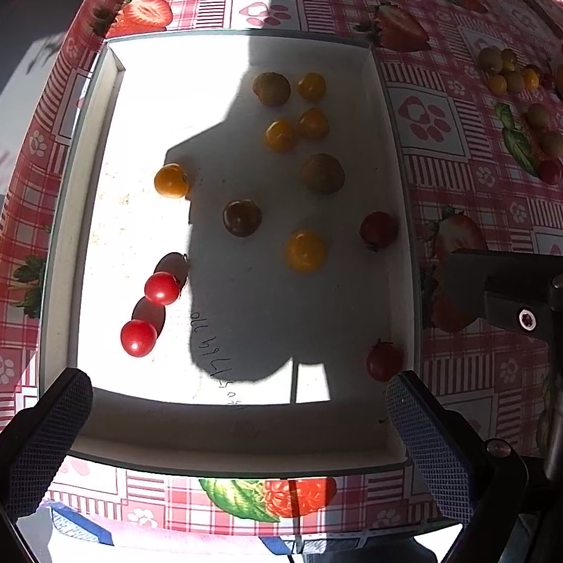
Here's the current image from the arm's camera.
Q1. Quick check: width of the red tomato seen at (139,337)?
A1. 2.0 cm

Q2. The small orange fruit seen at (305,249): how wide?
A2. 2.4 cm

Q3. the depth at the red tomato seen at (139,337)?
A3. 18.7 cm

